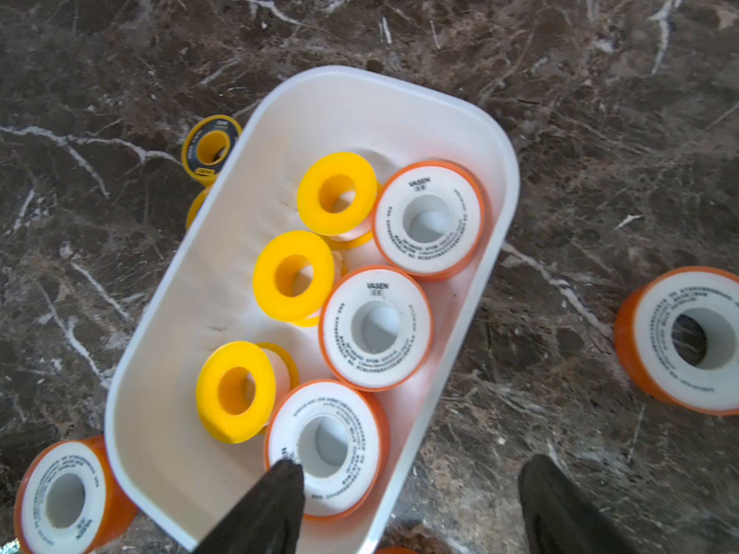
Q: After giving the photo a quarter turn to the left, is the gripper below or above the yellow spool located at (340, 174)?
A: Above.
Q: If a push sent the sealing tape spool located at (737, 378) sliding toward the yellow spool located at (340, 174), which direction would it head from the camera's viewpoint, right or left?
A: Left.
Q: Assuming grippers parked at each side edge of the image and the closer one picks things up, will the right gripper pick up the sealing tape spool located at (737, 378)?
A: Yes.
